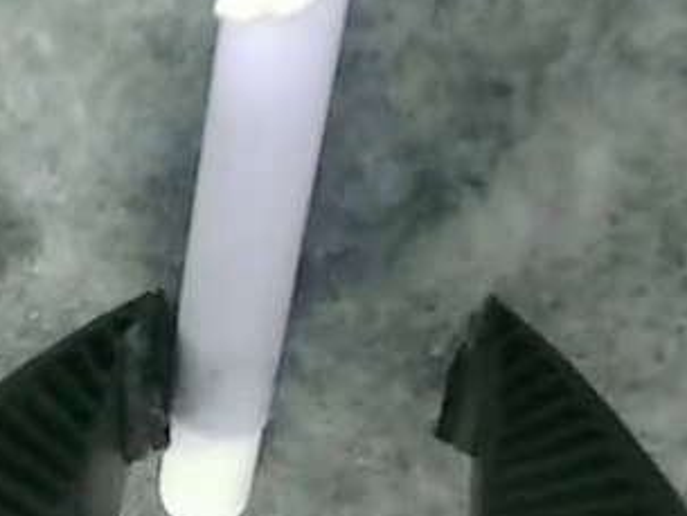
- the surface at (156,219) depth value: 11.4 centimetres
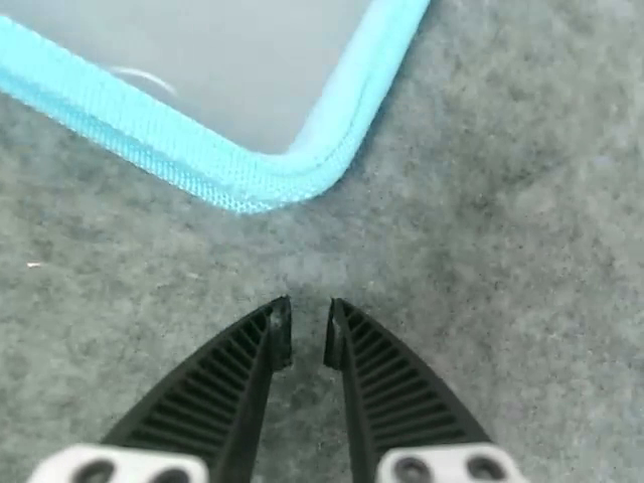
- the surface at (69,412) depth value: 12.0 centimetres
